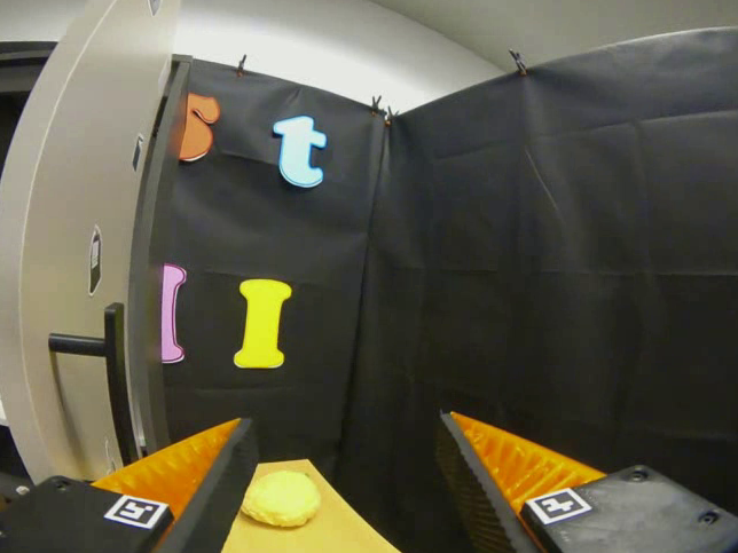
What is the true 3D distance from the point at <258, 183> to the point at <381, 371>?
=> 78.8 cm
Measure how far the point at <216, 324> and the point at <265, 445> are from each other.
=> 53.2 cm
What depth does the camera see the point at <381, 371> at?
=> 116.7 cm
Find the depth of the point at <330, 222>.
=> 122.1 cm
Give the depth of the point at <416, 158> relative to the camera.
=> 115.9 cm
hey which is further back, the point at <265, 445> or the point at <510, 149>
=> The point at <265, 445>
